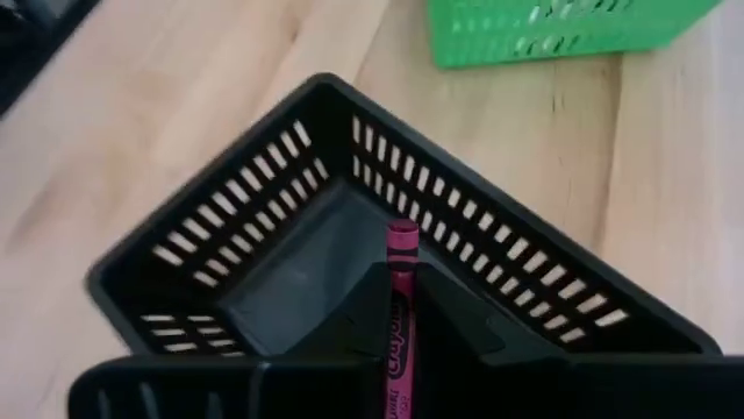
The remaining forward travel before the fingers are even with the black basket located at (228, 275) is 0.050m.
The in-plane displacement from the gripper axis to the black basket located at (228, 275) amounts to 0.074m to the left and 0.029m down.
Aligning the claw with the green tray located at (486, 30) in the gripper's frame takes 0.048m to the right and 0.076m up.
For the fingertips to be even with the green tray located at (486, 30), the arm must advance 0.118m.
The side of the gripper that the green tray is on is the right.
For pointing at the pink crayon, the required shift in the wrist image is up.
